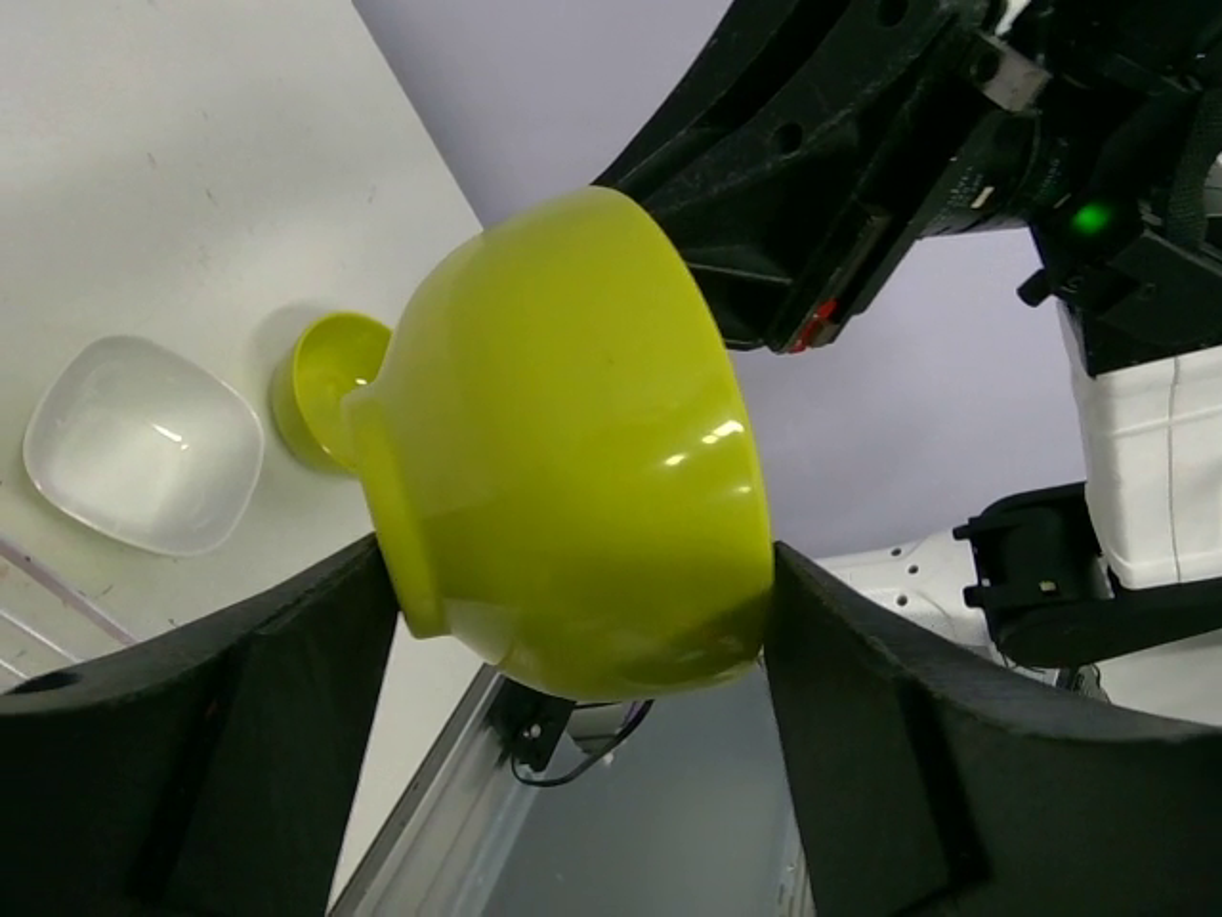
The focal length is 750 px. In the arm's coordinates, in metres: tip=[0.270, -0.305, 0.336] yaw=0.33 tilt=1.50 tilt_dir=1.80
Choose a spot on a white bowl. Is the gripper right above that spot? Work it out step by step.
White bowl: at (142, 444)
Spot straight below the gripper: left of the picture
Offset right in the picture ≈ 0.013 m
Offset up in the picture ≈ 0.151 m
Picture right, in the arm's axes = (cos(yaw), sin(yaw)) = (cos(0.33), sin(0.33)) = (0.946, 0.324)
Picture up, in the arm's axes = (-sin(yaw), cos(yaw)) = (-0.324, 0.946)
Move = offset right · picture right + offset up · picture up = 0.013 · (0.946, 0.324) + 0.151 · (-0.324, 0.946) = (-0.037, 0.147) m
Goal = tip + move = (0.270, -0.305) + (-0.037, 0.147) = (0.233, -0.158) m
Length of the move = √((-0.037)² + 0.147²) = 0.152 m
Lined up (within 0.02 m)? 0.152 ≥ 0.02, so no
